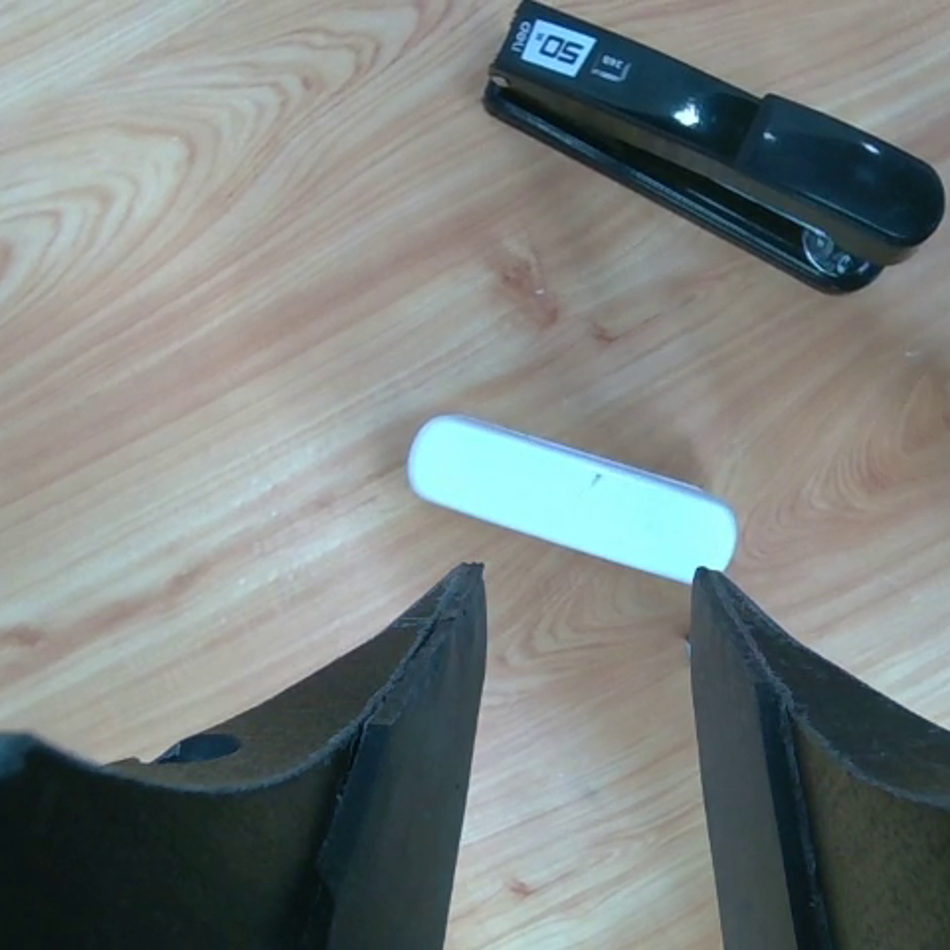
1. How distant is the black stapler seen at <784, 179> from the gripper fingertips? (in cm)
About 15.9 cm
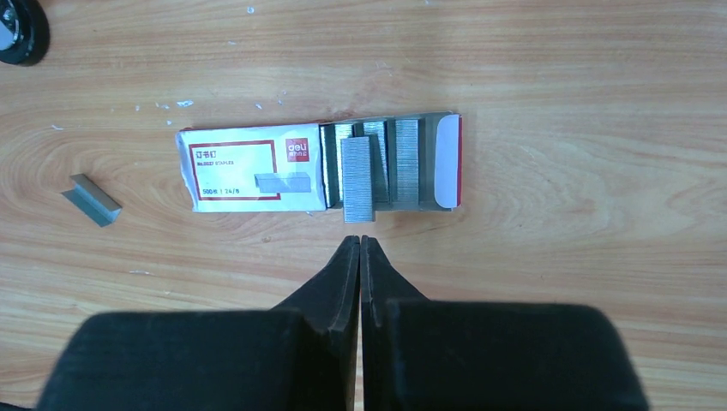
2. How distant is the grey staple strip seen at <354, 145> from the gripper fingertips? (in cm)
About 4.1 cm
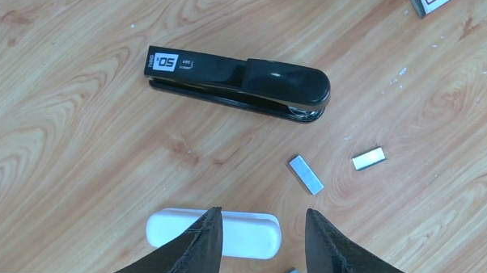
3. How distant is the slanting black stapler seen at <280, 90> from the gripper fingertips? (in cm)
About 12.9 cm
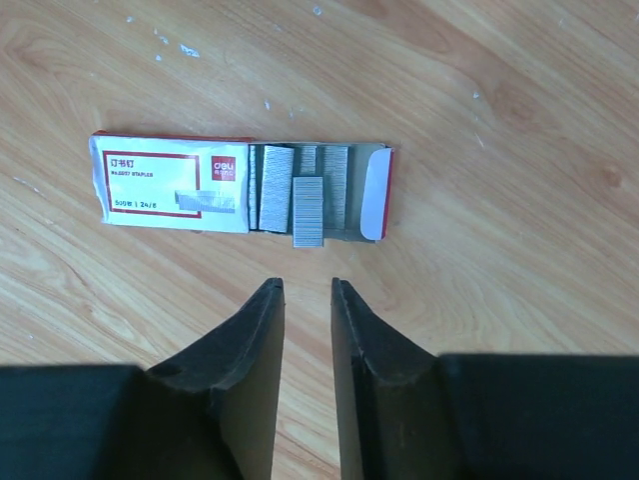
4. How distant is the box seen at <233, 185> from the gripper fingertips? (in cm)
About 5.4 cm
